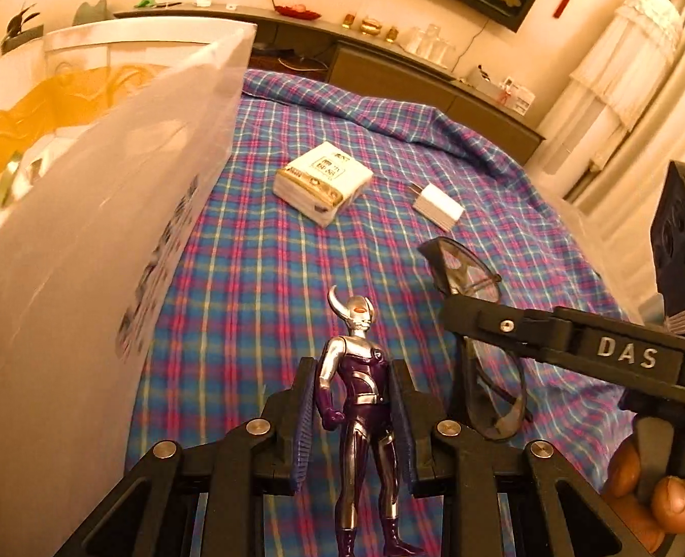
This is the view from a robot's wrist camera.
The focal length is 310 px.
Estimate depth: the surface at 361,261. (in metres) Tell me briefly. The camera is 0.221 m from the surface at 361,261.
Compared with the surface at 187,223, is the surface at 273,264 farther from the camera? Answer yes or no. yes
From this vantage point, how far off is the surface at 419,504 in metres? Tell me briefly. The surface at 419,504 sits about 0.131 m away.
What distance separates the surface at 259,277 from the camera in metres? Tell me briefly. The depth is 0.187 m.
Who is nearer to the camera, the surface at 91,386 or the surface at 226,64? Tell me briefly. The surface at 91,386, I think.
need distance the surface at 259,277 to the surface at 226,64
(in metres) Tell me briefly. 0.126 m or so.
